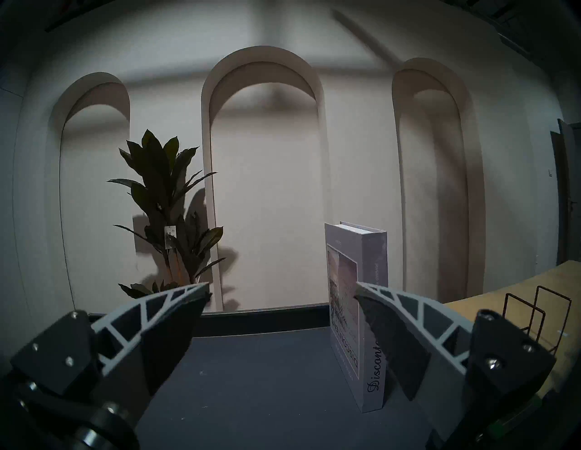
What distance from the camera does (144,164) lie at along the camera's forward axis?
3.314 ft

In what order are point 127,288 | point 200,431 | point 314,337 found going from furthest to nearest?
point 127,288, point 314,337, point 200,431

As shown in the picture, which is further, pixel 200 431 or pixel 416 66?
pixel 416 66

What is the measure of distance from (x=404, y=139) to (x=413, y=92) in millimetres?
434

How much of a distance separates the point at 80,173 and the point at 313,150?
1.82 m

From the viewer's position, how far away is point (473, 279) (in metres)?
1.66

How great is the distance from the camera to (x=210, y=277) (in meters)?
1.40

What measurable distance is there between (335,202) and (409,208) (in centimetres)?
68.9

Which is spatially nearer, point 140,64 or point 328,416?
point 328,416

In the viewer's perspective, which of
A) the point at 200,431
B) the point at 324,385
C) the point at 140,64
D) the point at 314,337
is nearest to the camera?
the point at 200,431

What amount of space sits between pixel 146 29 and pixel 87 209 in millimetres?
1426

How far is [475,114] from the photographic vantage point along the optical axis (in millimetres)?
1490

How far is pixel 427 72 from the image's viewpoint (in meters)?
1.60

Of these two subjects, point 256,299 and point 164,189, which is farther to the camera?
point 256,299

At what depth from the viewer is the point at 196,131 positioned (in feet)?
4.38

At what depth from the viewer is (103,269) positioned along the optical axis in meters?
1.52

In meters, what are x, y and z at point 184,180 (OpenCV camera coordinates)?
(-0.629, -0.266, 1.328)

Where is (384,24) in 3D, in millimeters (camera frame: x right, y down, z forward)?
(749, -1526, 1398)

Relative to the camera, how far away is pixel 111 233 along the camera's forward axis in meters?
1.51

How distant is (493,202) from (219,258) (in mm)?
2198

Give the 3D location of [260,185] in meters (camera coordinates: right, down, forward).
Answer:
(-0.187, -0.276, 1.579)

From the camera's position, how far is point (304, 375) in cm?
33.3

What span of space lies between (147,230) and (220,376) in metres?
1.19
